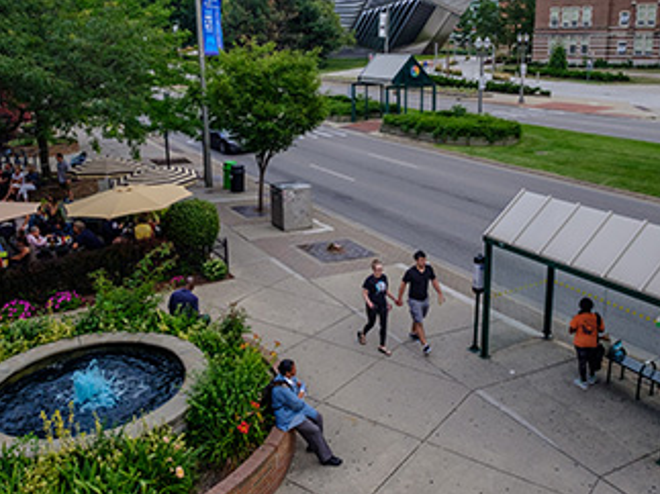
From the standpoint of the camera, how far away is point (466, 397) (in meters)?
9.83

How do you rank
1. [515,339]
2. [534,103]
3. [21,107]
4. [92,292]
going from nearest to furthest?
[515,339] < [92,292] < [21,107] < [534,103]

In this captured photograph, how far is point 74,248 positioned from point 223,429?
7993 millimetres

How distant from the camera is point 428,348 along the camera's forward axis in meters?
11.2

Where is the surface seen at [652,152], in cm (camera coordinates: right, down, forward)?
(1416, -417, 3091)

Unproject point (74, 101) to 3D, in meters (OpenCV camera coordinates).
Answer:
(-5.77, -3.31, 16.16)

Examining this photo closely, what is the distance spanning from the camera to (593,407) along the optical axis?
952cm

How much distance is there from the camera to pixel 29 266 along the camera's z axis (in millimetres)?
13183

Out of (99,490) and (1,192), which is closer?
(99,490)

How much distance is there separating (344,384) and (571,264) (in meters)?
3.56

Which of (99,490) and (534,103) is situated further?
(534,103)

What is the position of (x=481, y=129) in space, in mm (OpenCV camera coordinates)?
(7239, -5626, 33853)

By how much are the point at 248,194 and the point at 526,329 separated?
13.9 meters

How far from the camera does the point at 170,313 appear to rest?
36.6ft

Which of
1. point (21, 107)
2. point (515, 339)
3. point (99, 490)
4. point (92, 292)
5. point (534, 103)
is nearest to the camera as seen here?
point (99, 490)

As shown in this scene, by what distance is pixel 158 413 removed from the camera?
7920mm

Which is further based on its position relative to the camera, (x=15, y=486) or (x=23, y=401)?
(x=23, y=401)

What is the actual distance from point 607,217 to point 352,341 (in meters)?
4.50

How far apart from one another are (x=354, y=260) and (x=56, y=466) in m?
10.3

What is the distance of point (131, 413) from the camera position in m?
8.57

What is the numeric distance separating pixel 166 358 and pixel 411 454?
3.68 metres

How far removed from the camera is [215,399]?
26.6 ft

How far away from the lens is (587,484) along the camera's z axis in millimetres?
7838
